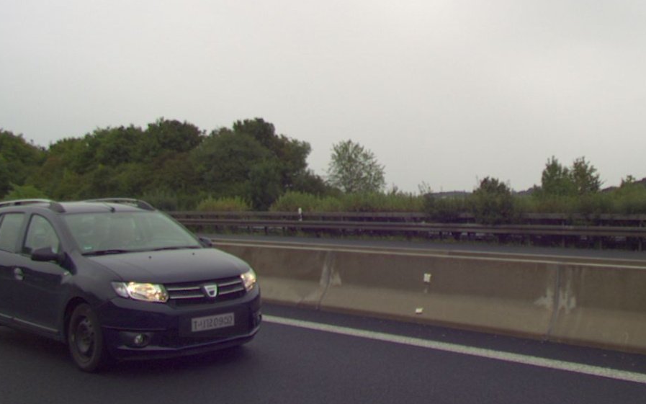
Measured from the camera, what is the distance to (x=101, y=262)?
24.0 ft

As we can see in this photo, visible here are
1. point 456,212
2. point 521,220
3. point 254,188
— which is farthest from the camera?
point 254,188

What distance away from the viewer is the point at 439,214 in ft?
90.4

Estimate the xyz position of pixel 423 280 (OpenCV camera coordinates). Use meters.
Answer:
(1.26, 0.94, 8.83)

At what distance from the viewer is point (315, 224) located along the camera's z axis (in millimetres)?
33798

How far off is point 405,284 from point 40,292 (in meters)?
4.20

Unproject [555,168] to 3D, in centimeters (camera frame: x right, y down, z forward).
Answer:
(1763, -247, 5297)

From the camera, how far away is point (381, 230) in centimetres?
2984

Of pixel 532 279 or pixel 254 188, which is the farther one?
pixel 254 188

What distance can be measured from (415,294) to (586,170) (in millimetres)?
54824

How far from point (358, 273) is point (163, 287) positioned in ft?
9.45

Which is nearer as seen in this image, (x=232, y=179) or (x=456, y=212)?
(x=456, y=212)

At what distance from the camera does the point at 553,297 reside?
7.55 metres

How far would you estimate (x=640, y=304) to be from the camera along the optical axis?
6825mm

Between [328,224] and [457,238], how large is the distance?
25.2 ft

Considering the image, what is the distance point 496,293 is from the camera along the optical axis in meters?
8.08

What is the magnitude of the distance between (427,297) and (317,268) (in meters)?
1.99

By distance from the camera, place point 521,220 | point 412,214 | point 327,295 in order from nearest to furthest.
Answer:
point 327,295 → point 521,220 → point 412,214

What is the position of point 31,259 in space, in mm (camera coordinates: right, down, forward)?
(-2878, 554, 7437)

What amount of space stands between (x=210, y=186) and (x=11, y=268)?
241 ft

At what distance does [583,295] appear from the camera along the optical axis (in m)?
7.32

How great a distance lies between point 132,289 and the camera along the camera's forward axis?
7.33m

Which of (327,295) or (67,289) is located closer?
(67,289)
